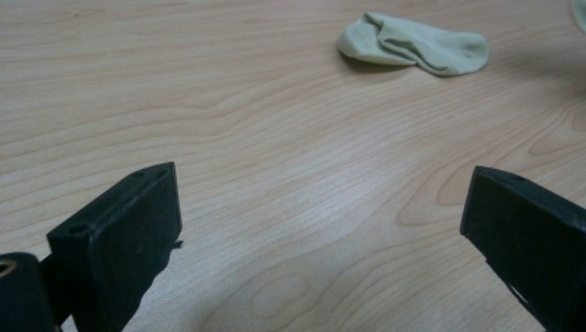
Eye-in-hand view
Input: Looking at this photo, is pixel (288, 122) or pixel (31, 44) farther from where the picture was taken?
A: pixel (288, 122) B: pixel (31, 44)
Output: B
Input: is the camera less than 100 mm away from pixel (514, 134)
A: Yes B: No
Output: B
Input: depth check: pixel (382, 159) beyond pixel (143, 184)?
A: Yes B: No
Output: A
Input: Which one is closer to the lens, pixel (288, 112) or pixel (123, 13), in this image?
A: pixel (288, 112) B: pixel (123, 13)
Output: A
